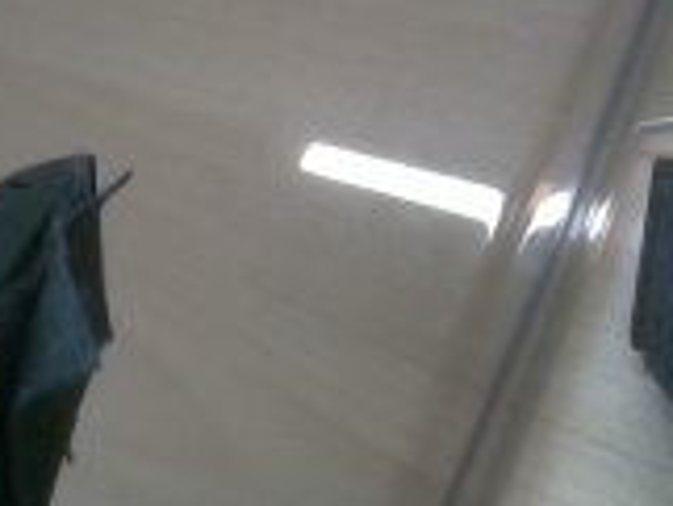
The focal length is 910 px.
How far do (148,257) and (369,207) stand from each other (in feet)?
0.14

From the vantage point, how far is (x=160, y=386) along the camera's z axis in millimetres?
147

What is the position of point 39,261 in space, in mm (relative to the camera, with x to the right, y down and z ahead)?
(-26, 1, 79)

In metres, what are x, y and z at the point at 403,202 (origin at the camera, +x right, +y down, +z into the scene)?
(0.010, -0.008, 0.139)

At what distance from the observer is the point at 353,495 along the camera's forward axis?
0.420 feet

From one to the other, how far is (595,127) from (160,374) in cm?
7.7

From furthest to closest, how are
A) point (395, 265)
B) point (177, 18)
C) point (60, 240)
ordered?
1. point (177, 18)
2. point (395, 265)
3. point (60, 240)

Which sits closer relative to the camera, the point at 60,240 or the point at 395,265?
the point at 60,240

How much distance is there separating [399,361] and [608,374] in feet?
0.09

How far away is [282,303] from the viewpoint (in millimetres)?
142

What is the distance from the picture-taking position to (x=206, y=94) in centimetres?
16.4

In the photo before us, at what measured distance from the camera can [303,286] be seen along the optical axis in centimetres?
14.1

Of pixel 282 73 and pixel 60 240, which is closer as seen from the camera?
pixel 60 240

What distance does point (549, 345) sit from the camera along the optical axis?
0.12m

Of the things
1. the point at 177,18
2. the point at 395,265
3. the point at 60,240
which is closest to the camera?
the point at 60,240

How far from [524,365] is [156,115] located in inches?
3.28

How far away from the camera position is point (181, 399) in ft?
0.48

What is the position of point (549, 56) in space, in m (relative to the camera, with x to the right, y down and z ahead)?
(0.032, -0.030, 0.136)

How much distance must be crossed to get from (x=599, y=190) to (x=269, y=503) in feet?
0.21

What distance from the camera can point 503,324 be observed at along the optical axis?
127 mm

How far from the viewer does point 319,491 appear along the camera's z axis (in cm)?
13.0
